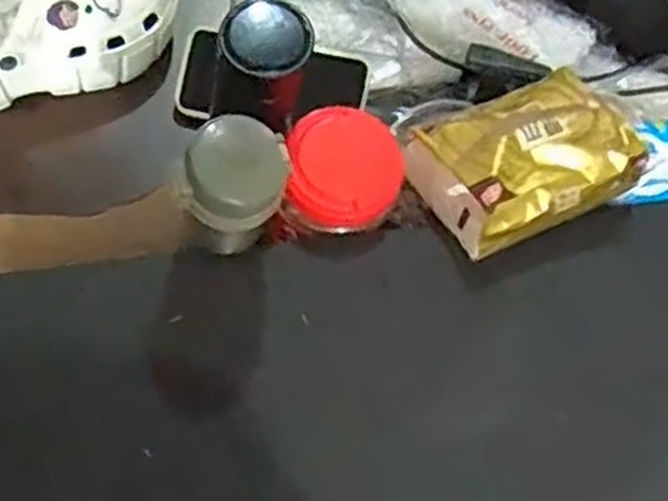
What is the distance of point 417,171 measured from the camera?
0.640 metres

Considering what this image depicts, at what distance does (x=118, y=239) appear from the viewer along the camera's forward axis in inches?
27.41

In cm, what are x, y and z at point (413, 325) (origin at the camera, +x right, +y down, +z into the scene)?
(5.0, 5.1, 59.9)

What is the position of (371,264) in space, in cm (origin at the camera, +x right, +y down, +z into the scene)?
(2.3, 0.9, 59.8)

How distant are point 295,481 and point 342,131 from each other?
0.814ft

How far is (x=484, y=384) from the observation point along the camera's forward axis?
600 millimetres

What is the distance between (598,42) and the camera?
2.578ft

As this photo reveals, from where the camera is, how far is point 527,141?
0.602m

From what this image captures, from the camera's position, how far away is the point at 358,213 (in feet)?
1.932

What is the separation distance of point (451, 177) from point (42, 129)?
1.177ft

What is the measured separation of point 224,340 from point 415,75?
0.328 meters

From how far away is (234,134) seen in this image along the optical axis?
0.491m

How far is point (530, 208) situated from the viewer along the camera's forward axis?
1.974ft

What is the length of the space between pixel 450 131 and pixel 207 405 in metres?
0.259

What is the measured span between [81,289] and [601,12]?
536 millimetres

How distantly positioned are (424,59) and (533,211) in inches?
8.92

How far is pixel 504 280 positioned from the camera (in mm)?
624

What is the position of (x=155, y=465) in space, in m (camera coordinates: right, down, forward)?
(-0.123, 0.147, 0.554)
